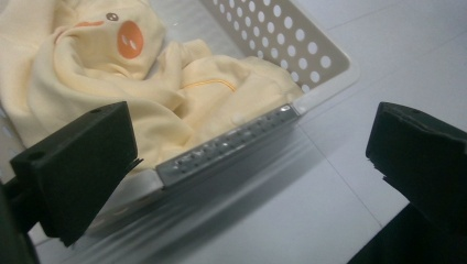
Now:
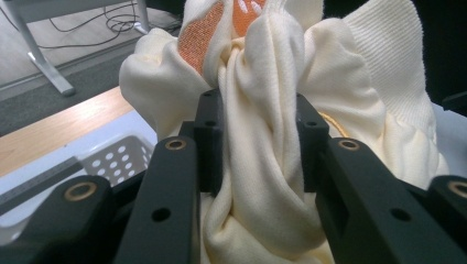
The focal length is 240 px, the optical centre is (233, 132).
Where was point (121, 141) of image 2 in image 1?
out of view
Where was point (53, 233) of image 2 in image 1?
on the gripper
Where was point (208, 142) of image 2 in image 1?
moved
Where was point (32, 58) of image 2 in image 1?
out of view
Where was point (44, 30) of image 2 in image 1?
out of view
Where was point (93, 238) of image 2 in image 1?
on the gripper
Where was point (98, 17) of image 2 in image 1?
out of view
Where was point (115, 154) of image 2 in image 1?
out of view
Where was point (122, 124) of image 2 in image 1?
out of view
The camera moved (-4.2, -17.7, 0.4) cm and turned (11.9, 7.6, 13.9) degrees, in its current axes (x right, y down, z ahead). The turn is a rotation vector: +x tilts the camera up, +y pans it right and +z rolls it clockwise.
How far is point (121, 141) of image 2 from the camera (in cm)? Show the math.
Same point in image 1: out of view, so can't triangulate
Estimated depth ≈ 33.0 cm
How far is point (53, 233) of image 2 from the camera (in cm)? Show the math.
Same point in image 1: it moves with the camera, so can't triangulate
Estimated depth ≈ 4.9 cm
